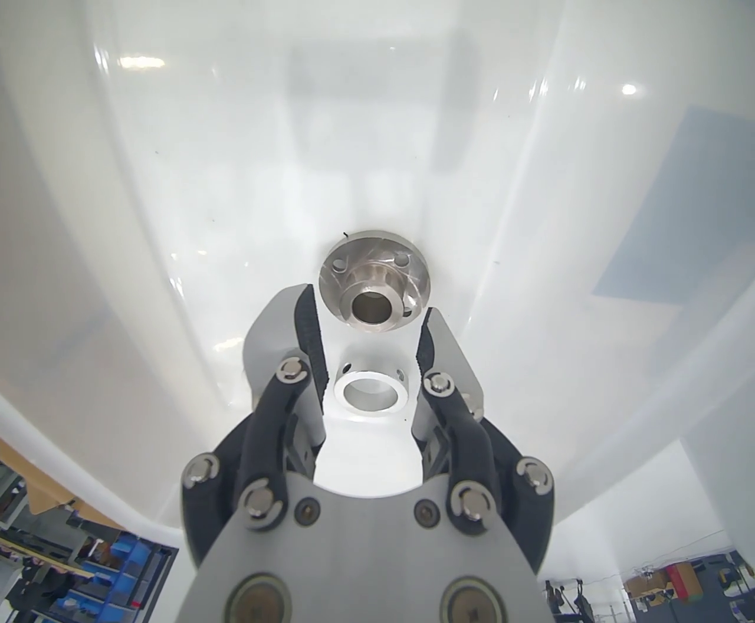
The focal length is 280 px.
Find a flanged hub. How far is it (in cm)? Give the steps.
Location: (374, 287)
Opposite edges: (318, 281), (430, 281)
Apparent span = 430 − 318 = 112 px
Actual span ≈ 5.2 cm
Distance = focal length × actual span ÷ apparent span = 280 × 5.2 ÷ 112 = 13.0 cm
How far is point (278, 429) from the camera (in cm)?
7.3
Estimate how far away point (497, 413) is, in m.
0.21
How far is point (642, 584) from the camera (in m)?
2.96
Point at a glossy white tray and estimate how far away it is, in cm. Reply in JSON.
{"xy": [236, 177], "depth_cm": 12.3}
